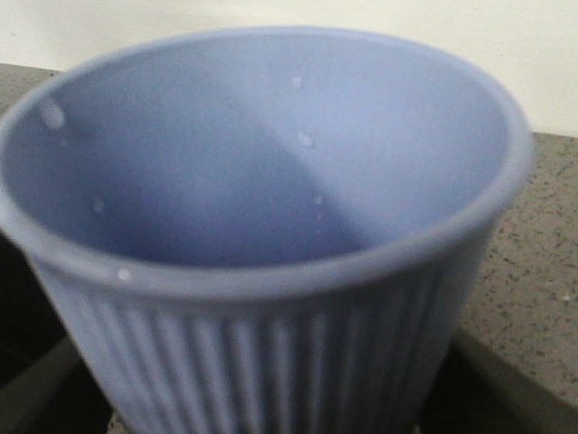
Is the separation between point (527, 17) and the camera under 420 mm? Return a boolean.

True

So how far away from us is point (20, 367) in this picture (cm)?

Roughly 19.1 cm from the viewpoint.

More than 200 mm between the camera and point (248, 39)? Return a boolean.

False

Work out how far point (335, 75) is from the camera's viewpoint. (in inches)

Maybe 4.9 in.

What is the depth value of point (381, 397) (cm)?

Point (381, 397) sits about 8.3 cm away.

